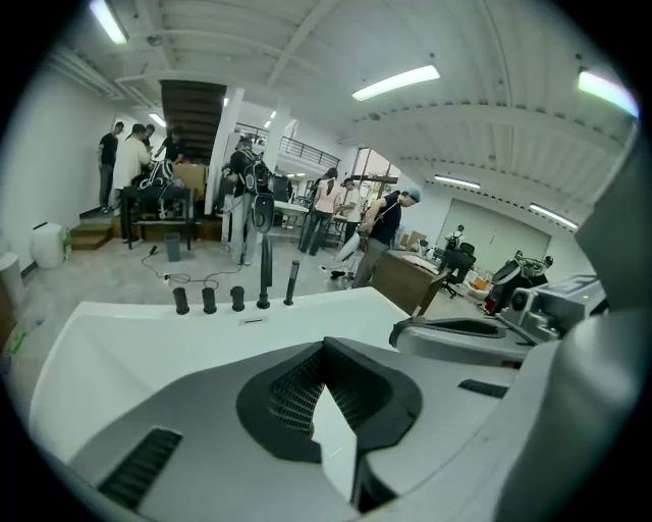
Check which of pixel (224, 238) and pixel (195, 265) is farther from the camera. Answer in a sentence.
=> Pixel (224, 238) lies farther out.
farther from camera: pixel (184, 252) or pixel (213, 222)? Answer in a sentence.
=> Pixel (213, 222) is deeper.
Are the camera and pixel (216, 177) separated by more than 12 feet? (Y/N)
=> N
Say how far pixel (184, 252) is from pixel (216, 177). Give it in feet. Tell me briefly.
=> approx 4.7 feet
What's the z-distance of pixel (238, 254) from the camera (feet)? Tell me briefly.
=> Somewhere near 6.0 feet.
